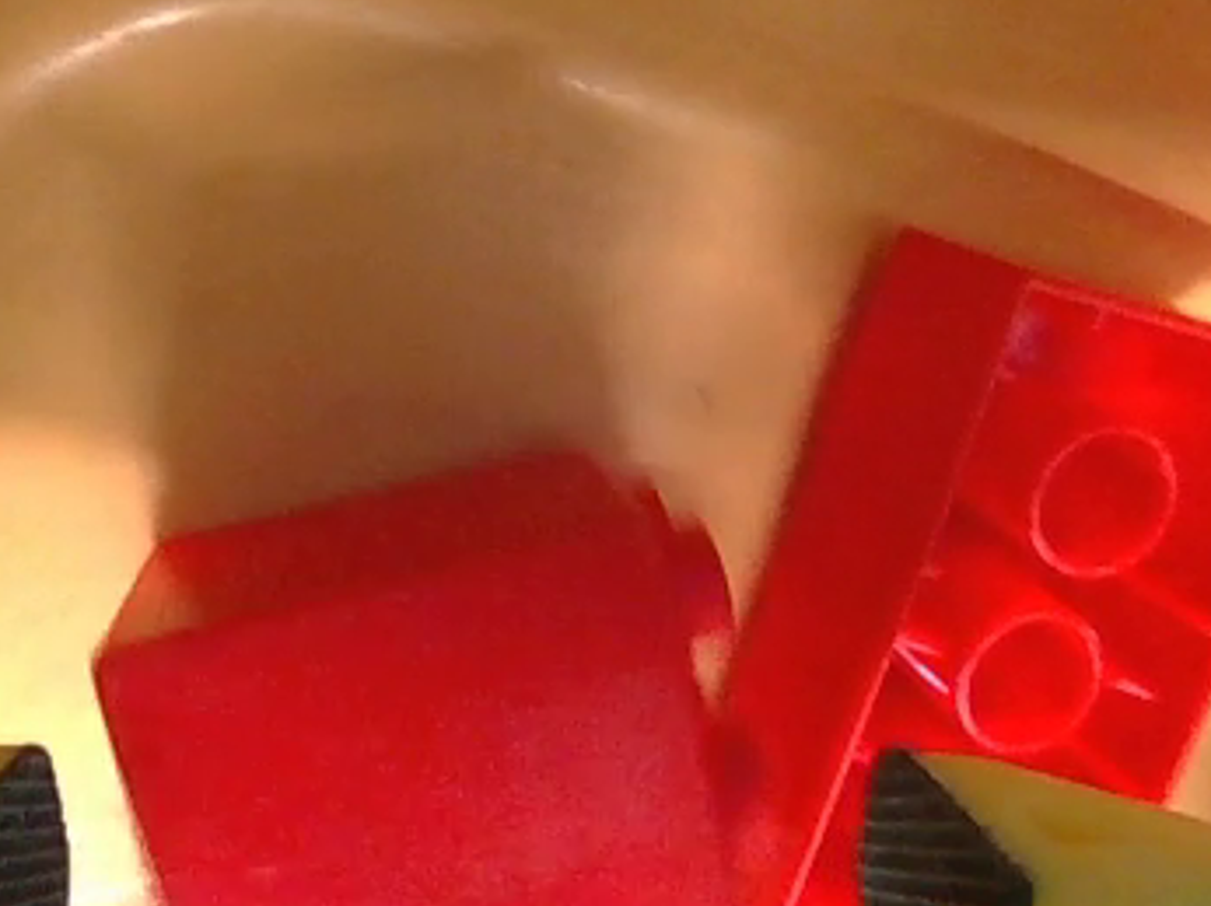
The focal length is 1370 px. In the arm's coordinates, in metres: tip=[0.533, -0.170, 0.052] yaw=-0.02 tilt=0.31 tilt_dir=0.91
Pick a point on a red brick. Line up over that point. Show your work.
Red brick: pixel (414, 760)
Where the gripper would land: (455, 796)
Offset right in the image ≈ -0.003 m
Offset up in the image ≈ 0.002 m
Image right, in the arm's axes = (cos(yaw), sin(yaw)) = (cos(-0.02), sin(-0.02)) = (1.000, -0.020)
Image up, in the arm's axes = (-sin(yaw), cos(yaw)) = (0.020, 1.000)
Move = offset right × image right + offset up × image up = -0.003 × (1.000, -0.020) + 0.002 × (0.020, 1.000) = (-0.003, 0.002) m
Goal = tip + move = (0.533, -0.170) + (-0.003, 0.002) = (0.530, -0.168) m
Length of the move = √((-0.003)² + 0.002²) = 0.004 m
Already lined up (within 0.02 m)? 0.004 < 0.02, so yes
